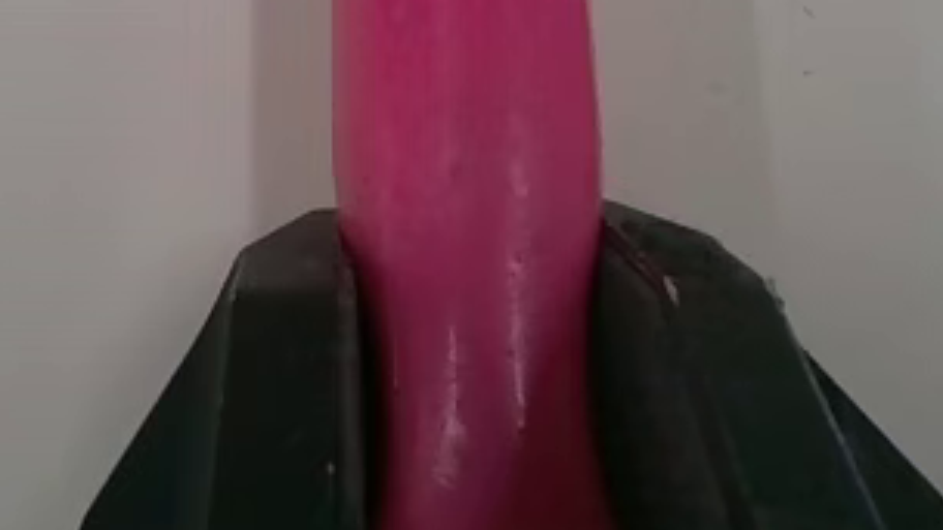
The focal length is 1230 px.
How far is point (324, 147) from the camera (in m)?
0.107
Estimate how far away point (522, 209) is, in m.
0.085
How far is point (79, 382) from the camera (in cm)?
9.9
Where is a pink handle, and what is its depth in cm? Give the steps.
Pixel: (463, 20)
Opposite edges: (335, 86), (589, 75)
Size in the image = sqrt((589 - 335)**2 + (86 - 75)**2) = 254 px
True size ~ 1.9 cm
Depth = focal length * true size / size in the image = 1230 * 1.9 / 254 = 9.2 cm
